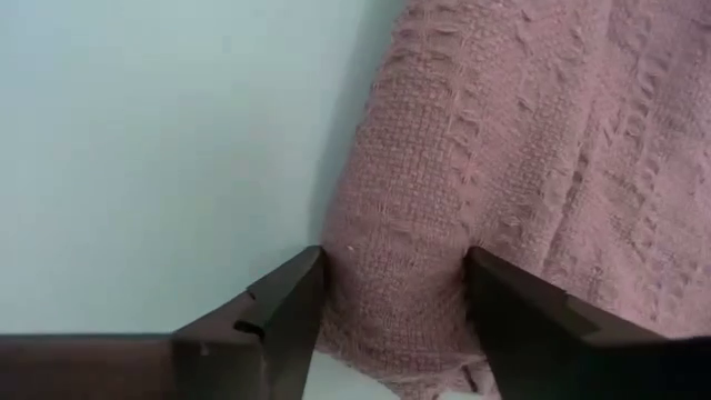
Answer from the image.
- point (544, 293) distance to camera: 7.4 centimetres.
- point (106, 157) camera range: 10.8 centimetres.
- distance from camera to point (219, 45): 11.4 centimetres.
- point (544, 293) ↔ point (240, 250) distance: 8.6 centimetres.
- point (338, 86) distance from lens: 12.0 centimetres.
- depth of point (469, 282): 9.9 centimetres.
- point (240, 250) distance from lens: 11.4 centimetres.
